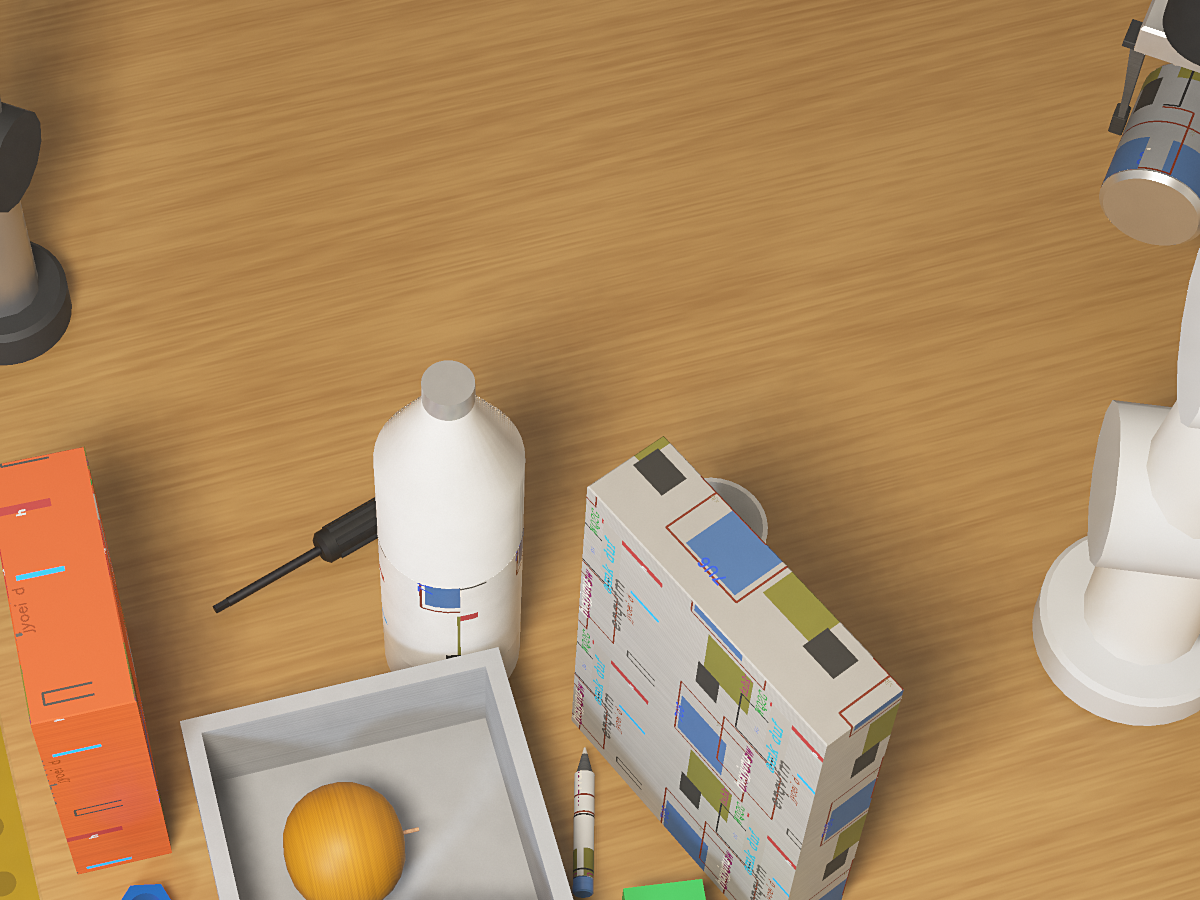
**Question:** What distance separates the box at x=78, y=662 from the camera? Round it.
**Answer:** 1.5 metres

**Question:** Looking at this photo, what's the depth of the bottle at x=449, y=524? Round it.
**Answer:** 1.5 metres

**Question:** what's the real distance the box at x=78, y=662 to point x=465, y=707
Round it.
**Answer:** 0.3 metres

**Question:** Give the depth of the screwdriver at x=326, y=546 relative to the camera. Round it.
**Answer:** 1.8 metres

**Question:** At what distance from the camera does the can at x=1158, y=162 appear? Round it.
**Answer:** 1.8 metres

